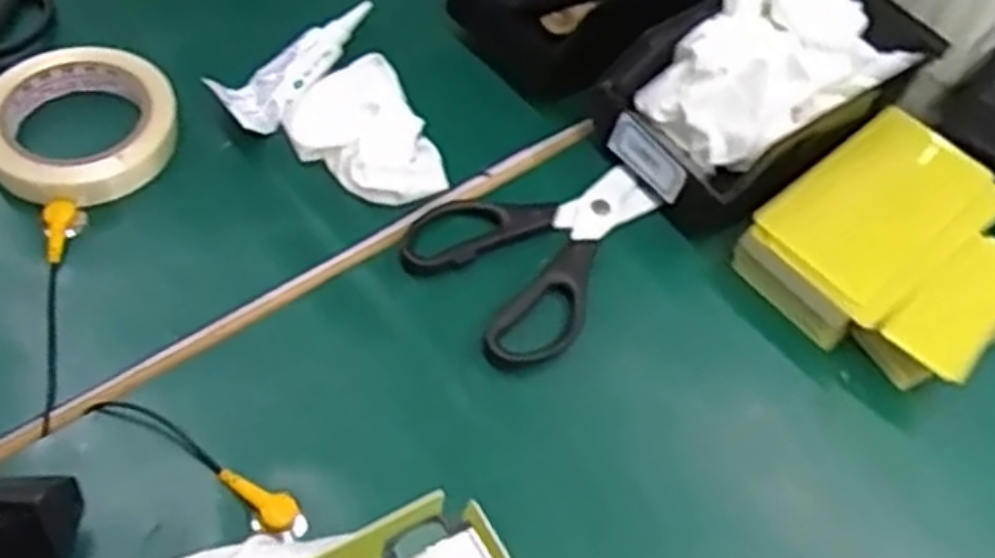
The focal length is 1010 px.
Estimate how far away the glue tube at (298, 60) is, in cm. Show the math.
Edge pixels: (207, 87), (372, 5)
Physical size ~ 11.5 cm
Size in the image = sqrt((372 - 207)**2 + (87 - 5)**2) = 184 px
Depth = focal length * physical size / size in the image = 1010 * 11.5 / 184 = 63.1 cm
